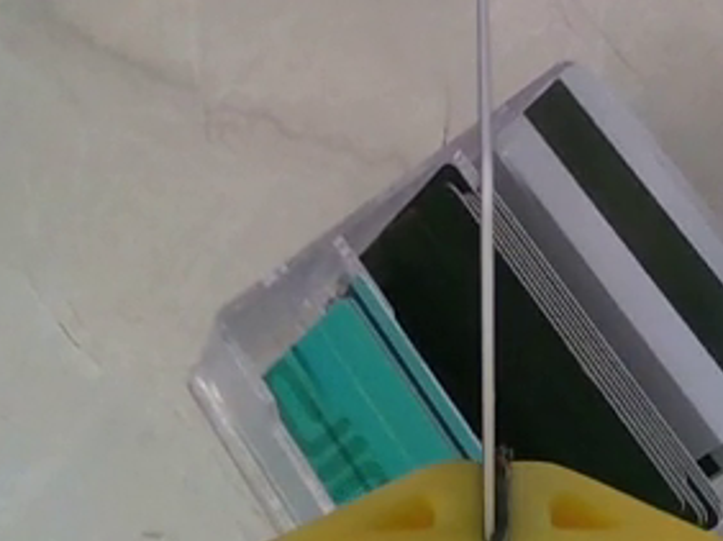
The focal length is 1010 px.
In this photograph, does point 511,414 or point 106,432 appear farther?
point 106,432

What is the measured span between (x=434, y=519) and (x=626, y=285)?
0.144m

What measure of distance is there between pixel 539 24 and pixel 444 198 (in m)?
0.099

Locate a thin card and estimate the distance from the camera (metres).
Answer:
(575, 296), 0.217 metres

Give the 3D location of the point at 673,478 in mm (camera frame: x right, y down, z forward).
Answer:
(64, 42, 207)

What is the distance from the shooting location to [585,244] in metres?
0.219

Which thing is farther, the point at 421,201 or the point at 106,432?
the point at 106,432

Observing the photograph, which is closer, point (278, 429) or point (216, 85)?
point (278, 429)

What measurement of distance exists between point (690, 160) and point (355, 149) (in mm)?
97

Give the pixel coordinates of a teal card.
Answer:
[344,411]

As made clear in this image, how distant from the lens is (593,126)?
0.219m

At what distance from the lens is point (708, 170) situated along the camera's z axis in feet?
0.919

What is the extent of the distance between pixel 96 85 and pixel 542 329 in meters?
0.157

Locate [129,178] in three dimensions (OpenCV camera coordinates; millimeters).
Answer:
(-65, -27, 292)

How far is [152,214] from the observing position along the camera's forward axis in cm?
29.0

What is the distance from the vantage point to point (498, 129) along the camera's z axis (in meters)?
0.228

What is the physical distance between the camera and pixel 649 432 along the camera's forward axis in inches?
8.24

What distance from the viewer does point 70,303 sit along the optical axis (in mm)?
286

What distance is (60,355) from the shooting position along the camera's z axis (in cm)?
28.4
